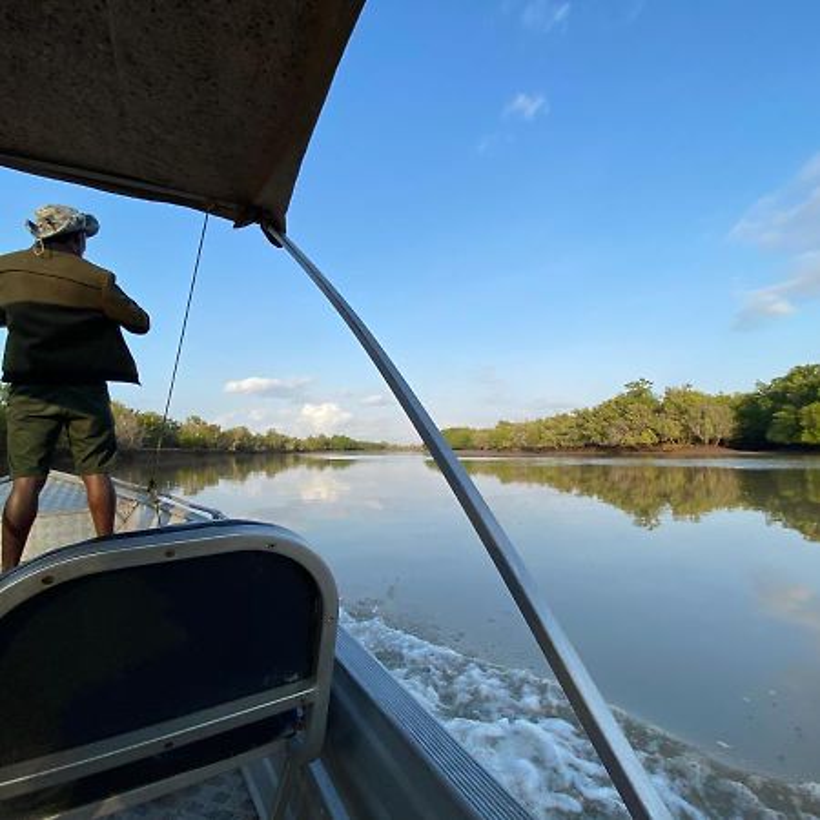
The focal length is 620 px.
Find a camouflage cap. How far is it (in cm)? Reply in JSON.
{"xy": [61, 223], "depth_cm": 263.0}
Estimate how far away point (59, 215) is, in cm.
263.3
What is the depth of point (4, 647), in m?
2.089
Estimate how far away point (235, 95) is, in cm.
230.4
